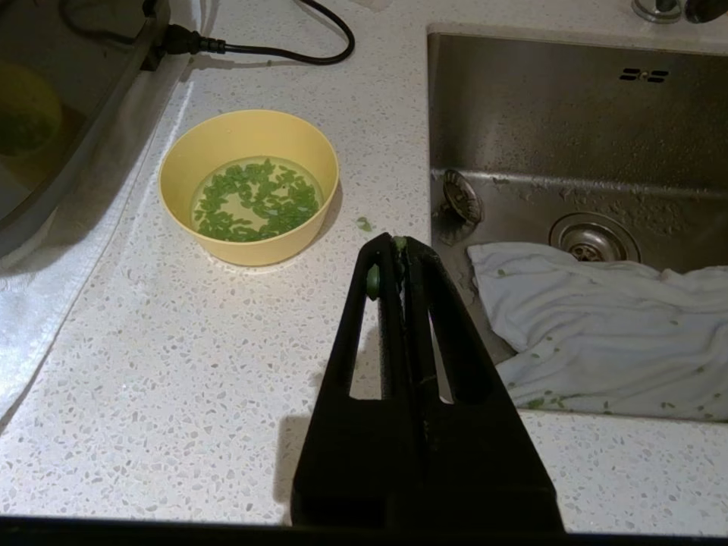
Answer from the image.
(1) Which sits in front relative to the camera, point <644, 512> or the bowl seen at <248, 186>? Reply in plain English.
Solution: Should be point <644, 512>.
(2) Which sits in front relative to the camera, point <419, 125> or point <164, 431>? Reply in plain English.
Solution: Should be point <164, 431>.
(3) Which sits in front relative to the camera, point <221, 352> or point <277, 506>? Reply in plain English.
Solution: Should be point <277, 506>.
